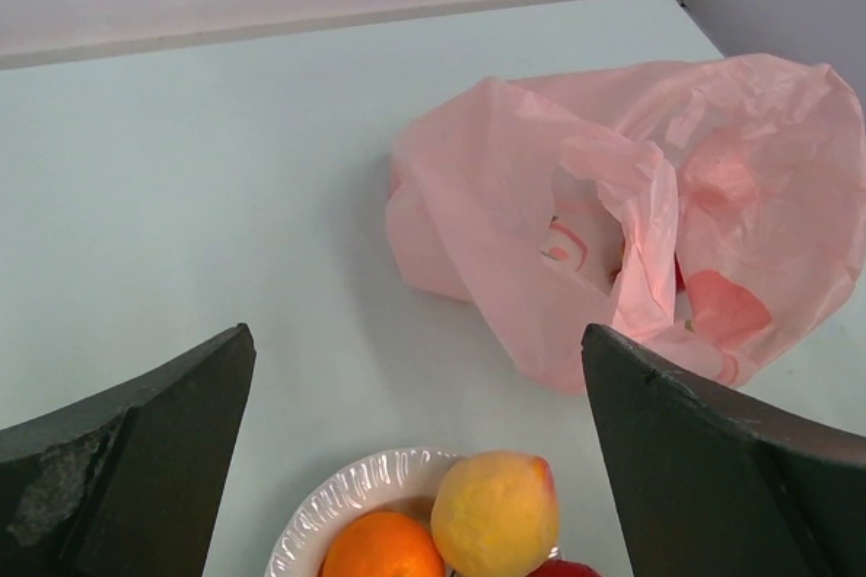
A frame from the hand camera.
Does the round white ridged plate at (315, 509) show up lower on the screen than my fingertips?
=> yes
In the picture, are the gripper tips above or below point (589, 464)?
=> above
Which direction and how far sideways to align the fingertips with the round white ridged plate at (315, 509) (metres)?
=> 0.067 m left
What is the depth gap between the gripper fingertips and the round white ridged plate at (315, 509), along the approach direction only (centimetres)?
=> 3.4 cm
